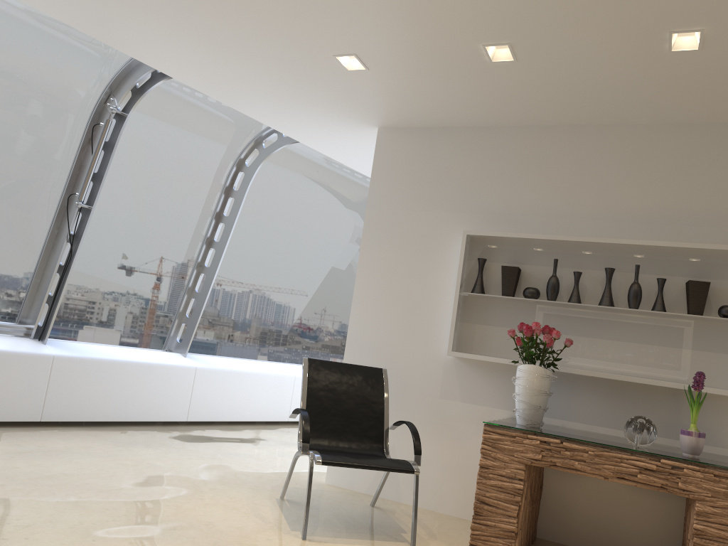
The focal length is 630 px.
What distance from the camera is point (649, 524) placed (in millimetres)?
3977

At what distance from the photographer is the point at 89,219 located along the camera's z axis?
5.55 metres

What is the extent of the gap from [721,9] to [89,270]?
5.44m

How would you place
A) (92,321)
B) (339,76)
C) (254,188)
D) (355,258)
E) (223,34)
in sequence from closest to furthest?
(223,34) < (339,76) < (92,321) < (254,188) < (355,258)

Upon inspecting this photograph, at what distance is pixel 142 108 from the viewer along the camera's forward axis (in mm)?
5826

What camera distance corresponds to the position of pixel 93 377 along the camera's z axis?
579 centimetres

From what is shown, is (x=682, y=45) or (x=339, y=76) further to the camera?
(x=339, y=76)

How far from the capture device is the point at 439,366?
4701 mm

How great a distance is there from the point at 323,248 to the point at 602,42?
529 centimetres

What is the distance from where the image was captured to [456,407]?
4594mm

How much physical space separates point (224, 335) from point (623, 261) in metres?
4.86

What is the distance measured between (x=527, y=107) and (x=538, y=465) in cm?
241

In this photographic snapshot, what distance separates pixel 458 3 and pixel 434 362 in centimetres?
253

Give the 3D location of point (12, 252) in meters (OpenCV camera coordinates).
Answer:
(-3.06, -0.18, 5.48)

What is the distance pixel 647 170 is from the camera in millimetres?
4339

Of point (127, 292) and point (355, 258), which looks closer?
point (127, 292)

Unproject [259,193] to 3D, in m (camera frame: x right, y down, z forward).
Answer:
(-1.20, -0.92, 7.24)

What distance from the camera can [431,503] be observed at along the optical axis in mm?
4551

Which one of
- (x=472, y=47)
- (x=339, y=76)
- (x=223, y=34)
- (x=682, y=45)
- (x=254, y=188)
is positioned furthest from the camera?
(x=254, y=188)

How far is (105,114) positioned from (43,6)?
1.60m

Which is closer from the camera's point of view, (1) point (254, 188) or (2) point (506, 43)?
(2) point (506, 43)

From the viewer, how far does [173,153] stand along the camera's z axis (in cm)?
629

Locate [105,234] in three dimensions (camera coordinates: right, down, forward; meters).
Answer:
(-2.48, -0.37, 6.05)
